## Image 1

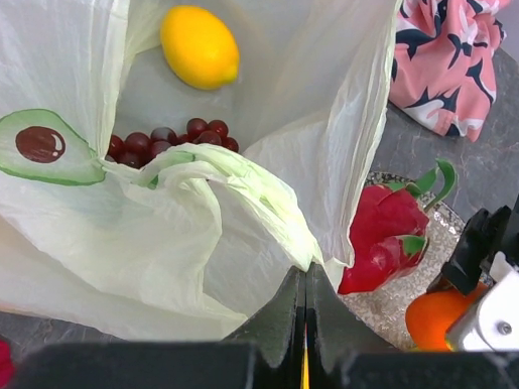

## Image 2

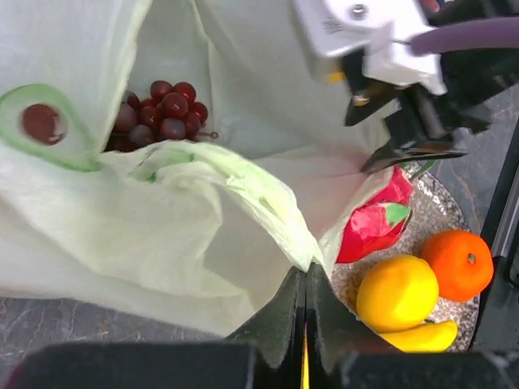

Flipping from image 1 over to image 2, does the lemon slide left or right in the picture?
right

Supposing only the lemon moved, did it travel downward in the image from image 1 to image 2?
yes

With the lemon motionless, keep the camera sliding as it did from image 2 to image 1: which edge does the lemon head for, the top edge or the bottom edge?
the top edge

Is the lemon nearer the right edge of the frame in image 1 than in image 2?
no

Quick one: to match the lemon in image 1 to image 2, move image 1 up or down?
down

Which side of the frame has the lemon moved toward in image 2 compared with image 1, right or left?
right

